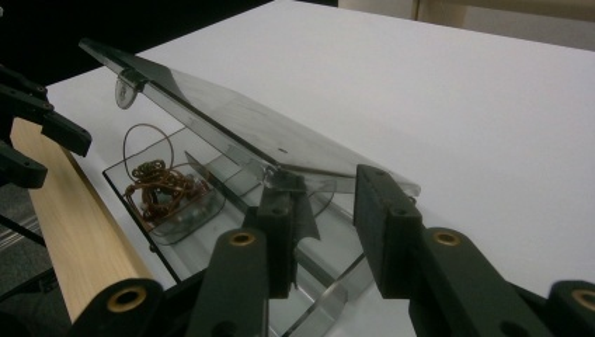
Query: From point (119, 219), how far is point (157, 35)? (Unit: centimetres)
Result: Approximately 51.6 cm.
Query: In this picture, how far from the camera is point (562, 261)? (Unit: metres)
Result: 0.186 m or so.
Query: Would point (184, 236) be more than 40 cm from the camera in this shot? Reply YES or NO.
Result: NO
